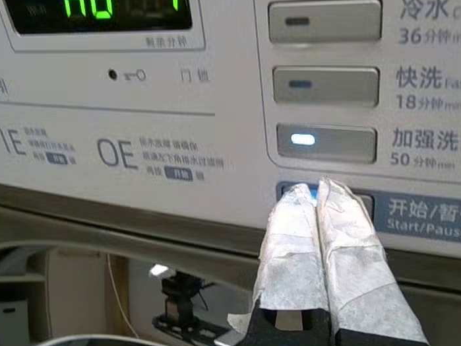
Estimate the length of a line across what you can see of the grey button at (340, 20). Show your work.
Real size ≈ 3.0 cm
Edges: (269, 23), (381, 19)
Apparent size = sqrt((381 - 269)^2 + (23 - 19)^2) = 112 px
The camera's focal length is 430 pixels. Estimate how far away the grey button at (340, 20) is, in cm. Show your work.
Distance from the camera = focal length * real size / apparent size = 430 * 3.0 / 112 = 11.5 cm
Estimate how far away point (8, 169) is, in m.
0.190
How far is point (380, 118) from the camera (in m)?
0.117
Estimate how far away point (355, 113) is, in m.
0.119
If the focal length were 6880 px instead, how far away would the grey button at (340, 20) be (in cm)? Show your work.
Distance from the camera = focal length * real size / apparent size = 6880 * 3.0 / 112 = 184.3 cm
